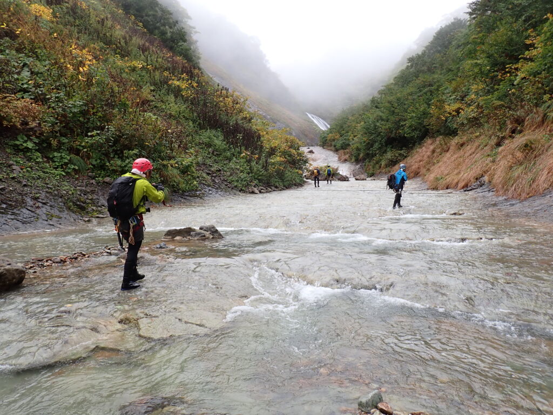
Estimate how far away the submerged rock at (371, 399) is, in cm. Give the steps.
Opposite edges: (358, 409), (382, 394)
Actual size ≈ 19.3 cm
Apparent size = √((382 − 358)² + (409 − 394)²) = 28 px
Focal length ≈ 300 px
Depth = focal length × actual size ÷ apparent size = 300 × 19.3 ÷ 28 = 206.8 cm
